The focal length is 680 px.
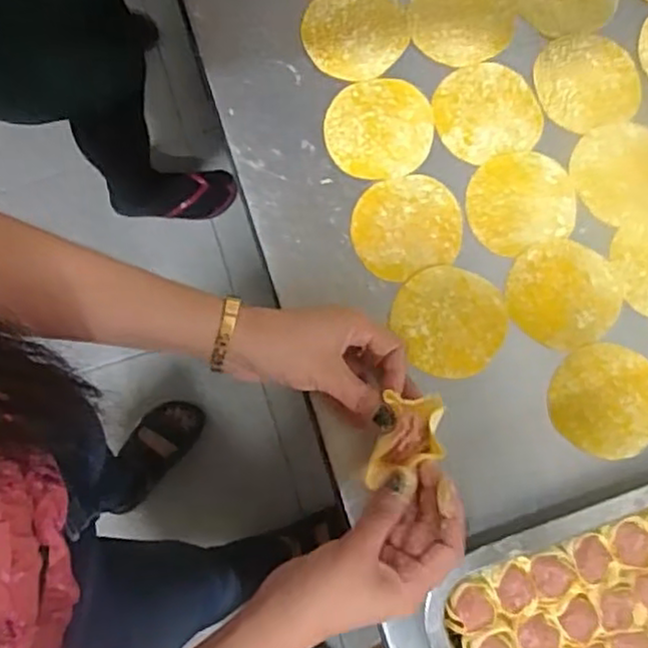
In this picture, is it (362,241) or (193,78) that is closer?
(362,241)

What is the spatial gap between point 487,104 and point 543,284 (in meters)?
0.147

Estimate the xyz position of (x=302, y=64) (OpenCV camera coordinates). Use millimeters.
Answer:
(-17, -204, 533)

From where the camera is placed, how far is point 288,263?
0.513 meters

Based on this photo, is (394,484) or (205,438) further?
(205,438)

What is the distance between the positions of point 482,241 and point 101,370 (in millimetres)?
943

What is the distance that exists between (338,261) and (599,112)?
237mm

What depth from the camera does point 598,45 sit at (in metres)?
0.537

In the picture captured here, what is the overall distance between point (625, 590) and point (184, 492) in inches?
36.75

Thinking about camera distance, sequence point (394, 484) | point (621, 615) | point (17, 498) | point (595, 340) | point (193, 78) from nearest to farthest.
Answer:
point (17, 498) → point (394, 484) → point (621, 615) → point (595, 340) → point (193, 78)

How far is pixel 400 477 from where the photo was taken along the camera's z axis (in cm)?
39.4

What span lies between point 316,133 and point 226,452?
881 millimetres

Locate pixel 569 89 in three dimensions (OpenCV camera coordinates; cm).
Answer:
(19.1, -18.3, 53.5)

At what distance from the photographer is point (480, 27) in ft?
1.769

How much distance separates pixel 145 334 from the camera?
1.310ft

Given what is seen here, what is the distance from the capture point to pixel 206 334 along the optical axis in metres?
0.405

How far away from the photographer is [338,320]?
0.435 metres

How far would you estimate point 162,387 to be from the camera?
1299 mm

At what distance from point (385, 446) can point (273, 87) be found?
29.2cm

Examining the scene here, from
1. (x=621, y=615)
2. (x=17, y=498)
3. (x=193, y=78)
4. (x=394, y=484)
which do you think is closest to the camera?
(x=17, y=498)

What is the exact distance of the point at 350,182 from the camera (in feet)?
1.713

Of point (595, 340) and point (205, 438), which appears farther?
point (205, 438)

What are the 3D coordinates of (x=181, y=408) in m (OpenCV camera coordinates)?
(-0.265, 0.157, 1.262)
